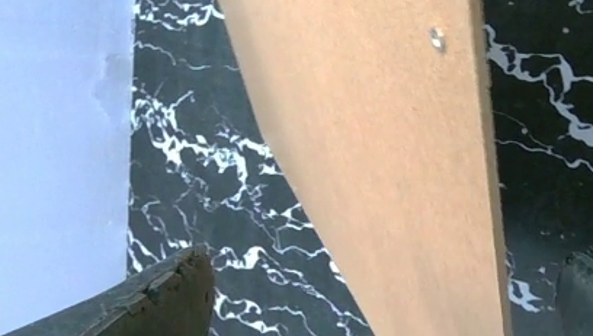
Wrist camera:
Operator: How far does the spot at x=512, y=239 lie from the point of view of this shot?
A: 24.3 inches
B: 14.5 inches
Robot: B: 14.5 inches
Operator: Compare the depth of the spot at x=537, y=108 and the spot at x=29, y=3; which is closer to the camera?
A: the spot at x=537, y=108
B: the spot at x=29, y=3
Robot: A: the spot at x=537, y=108
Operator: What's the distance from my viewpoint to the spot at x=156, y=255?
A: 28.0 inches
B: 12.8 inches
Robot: A: 28.0 inches
